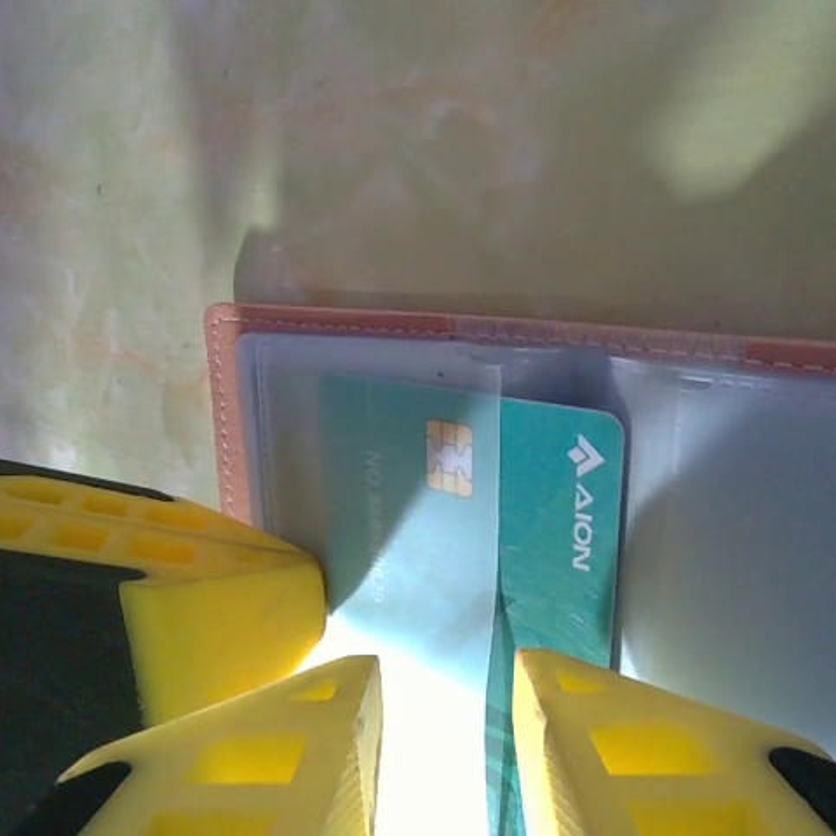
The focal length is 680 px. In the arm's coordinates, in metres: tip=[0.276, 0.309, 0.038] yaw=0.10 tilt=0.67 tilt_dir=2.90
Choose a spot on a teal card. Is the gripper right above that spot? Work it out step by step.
Teal card: at (561, 505)
Where the gripper would land: (504, 636)
Error right in the image ~ 0.008 m
Error up in the image ~ 0.023 m
Image right, in the arm's axes = (cos(yaw), sin(yaw)) = (cos(0.10), sin(0.10)) = (0.995, 0.100)
Image up, in the arm's axes = (-sin(yaw), cos(yaw)) = (-0.100, 0.995)
Move = error right * image right + error up * image up = 0.008 * (0.995, 0.100) + 0.023 * (-0.100, 0.995) = (0.006, 0.024) m
Target = tip + move = (0.276, 0.309) + (0.006, 0.024) = (0.282, 0.333) m
Distance to move = sqrt(0.006**2 + 0.024**2) = 0.025 m
Lined up (within 0.02 m)? 0.025 >= 0.02, so no
